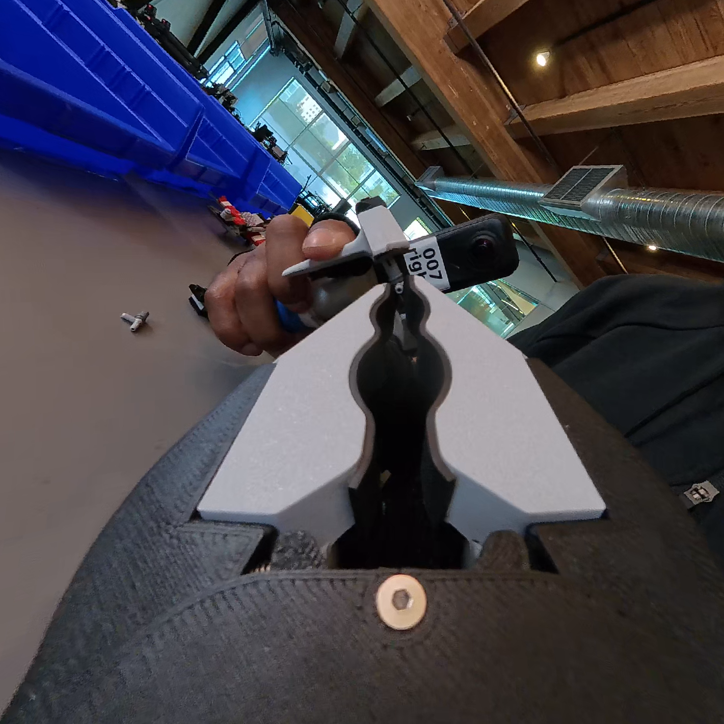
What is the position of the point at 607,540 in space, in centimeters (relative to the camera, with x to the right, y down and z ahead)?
(3.7, 2.6, 6.0)

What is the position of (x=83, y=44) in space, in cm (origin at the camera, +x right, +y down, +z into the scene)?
(-25.4, -29.6, 38.0)

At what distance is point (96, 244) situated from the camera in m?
0.28

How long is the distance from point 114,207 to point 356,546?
317 mm

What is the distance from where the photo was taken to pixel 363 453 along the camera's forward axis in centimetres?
7.6

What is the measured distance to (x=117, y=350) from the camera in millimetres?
220

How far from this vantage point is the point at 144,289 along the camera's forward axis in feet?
0.93

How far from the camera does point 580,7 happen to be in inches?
110.90

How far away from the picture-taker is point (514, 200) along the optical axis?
4.37 meters

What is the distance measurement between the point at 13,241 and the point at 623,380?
401 millimetres

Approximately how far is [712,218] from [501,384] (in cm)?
315.8

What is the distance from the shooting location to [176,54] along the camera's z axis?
335.5 centimetres

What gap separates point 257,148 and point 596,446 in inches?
26.36

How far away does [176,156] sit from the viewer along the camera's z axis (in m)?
0.40

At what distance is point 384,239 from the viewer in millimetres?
147

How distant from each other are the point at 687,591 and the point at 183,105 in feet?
1.60

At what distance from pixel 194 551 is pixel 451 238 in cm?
25.6

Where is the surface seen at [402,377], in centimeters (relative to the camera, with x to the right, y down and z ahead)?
(4.4, 1.2, 41.3)
